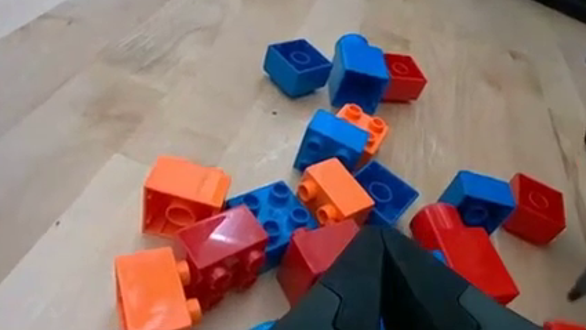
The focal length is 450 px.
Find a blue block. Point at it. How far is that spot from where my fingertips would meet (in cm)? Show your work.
Where the fingertips would meet: at (378, 255), depth: about 11.0 cm
Blue block: at (295, 62), depth: about 28.7 cm
Forward = object depth - fingertip depth = 28.7 - 11.0 = 17.7 cm
Right of the fingertips: about -3.7 cm
Down from the fingertips: about -9.3 cm
Straight-line distance = sqrt(forward^2 + right^2 + down^2) = sqrt(17.7^2 + (-3.7)^2 + (-9.3)^2) = 20.3 cm
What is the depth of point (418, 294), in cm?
7.0
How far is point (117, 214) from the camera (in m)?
0.20
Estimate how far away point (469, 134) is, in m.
0.33
